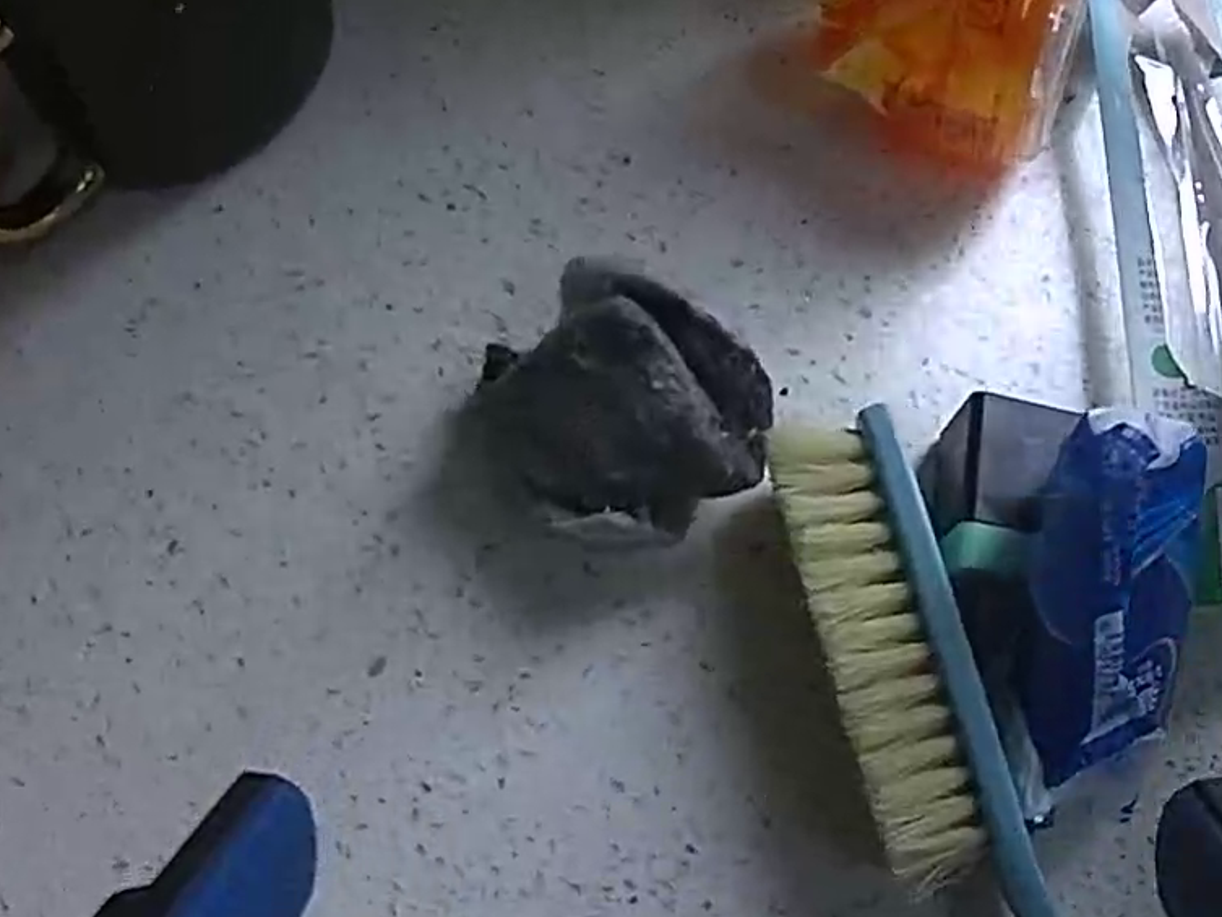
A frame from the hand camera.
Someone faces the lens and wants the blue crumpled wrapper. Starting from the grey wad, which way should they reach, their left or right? left
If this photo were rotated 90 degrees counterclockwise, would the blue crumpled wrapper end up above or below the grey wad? above
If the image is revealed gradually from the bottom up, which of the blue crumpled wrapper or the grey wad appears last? the grey wad
